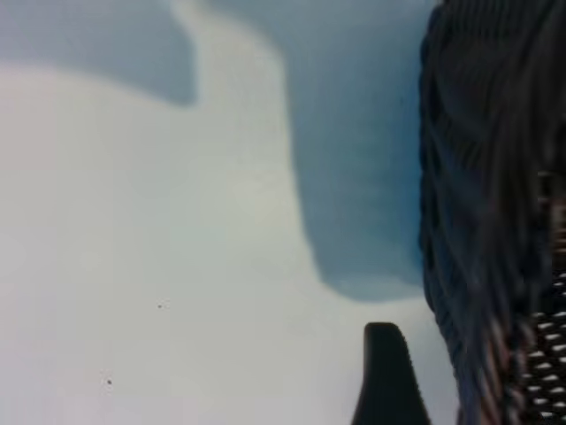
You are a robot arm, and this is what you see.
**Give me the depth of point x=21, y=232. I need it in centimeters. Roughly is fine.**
15 centimeters

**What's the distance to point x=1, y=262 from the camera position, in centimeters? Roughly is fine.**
16 centimeters

